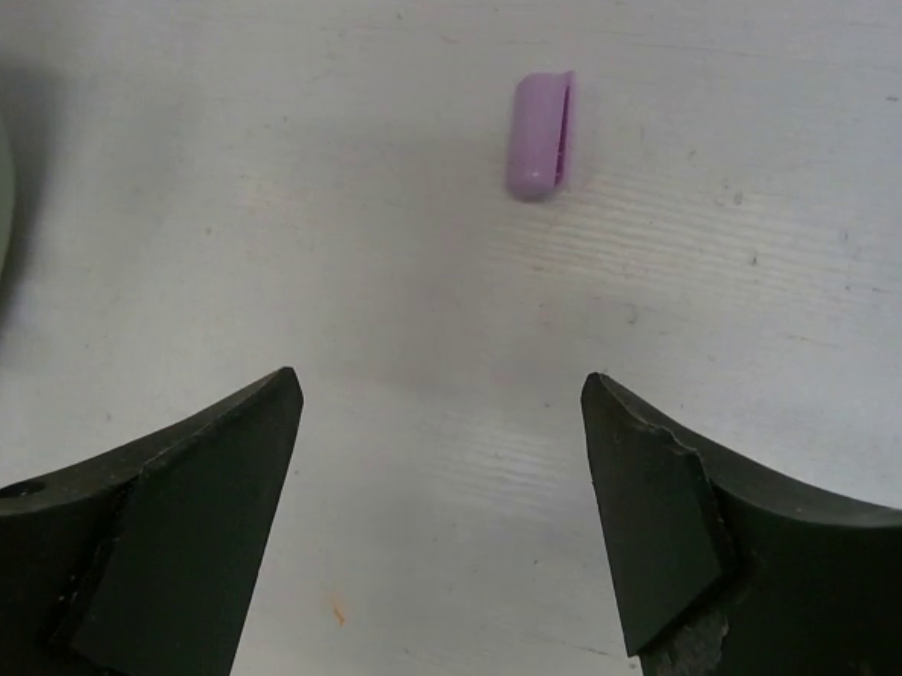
The approach depth from the fingertips to the pink highlighter is about 10.8 centimeters.
Horizontally, the pink highlighter is offset from the gripper to the right.
